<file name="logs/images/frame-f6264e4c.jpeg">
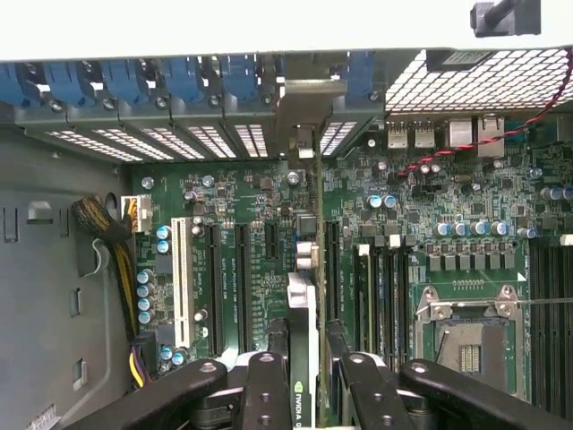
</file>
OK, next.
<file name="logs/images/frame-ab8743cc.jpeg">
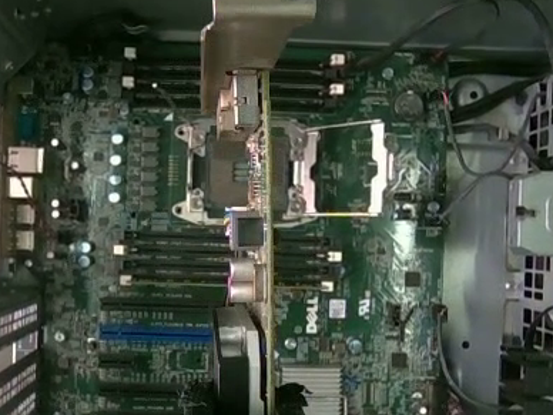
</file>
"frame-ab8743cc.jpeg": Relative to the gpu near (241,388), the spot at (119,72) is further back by twenty-six centimetres.
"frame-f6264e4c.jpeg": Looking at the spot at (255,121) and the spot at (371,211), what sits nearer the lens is the spot at (255,121).
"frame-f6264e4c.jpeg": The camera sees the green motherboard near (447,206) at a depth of twenty-five centimetres.
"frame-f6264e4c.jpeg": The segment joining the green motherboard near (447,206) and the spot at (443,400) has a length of eighteen centimetres.
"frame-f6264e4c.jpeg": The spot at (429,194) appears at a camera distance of twenty-five centimetres.
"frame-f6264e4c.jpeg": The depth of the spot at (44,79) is thirteen centimetres.
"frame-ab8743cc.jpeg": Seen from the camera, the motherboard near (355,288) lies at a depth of forty-one centimetres.
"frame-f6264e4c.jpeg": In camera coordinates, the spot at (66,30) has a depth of nine centimetres.
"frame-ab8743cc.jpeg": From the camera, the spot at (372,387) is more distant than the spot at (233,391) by twenty-seven centimetres.
